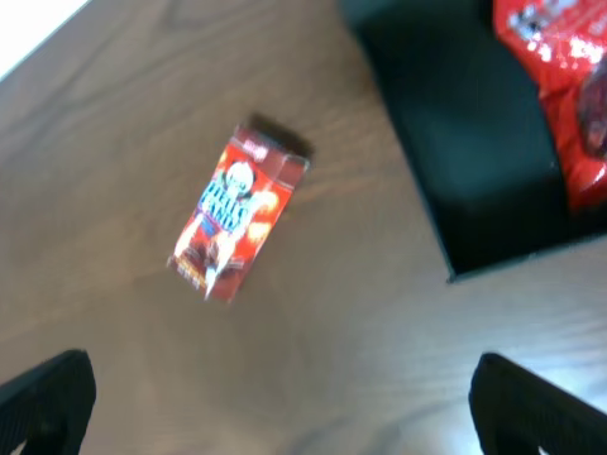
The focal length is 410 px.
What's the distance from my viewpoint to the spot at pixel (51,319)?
Approximately 500 millimeters.
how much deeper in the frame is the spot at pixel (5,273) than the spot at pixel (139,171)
Approximately 94 millimeters.
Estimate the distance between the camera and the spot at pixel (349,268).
Approximately 352 millimeters.
